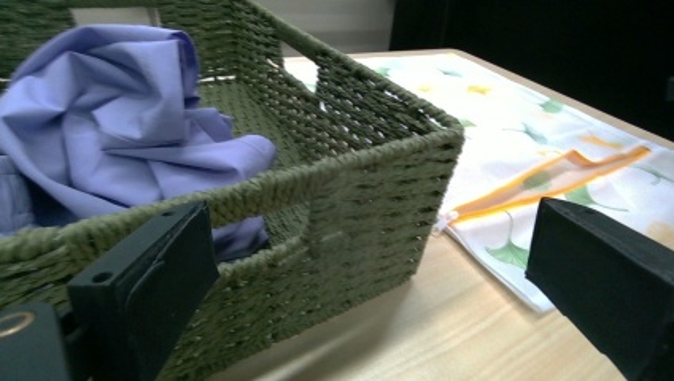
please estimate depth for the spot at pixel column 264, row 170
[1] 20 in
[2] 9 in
2

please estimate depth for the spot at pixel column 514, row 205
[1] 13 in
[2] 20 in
1

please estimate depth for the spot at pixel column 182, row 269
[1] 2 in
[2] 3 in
2

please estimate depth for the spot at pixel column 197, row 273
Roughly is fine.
3 in

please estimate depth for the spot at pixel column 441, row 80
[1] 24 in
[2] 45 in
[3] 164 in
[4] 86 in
1

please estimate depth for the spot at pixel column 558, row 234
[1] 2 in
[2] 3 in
2

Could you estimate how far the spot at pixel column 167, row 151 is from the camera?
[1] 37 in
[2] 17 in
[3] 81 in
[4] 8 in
4

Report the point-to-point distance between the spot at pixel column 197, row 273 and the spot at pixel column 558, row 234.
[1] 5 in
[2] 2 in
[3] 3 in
3

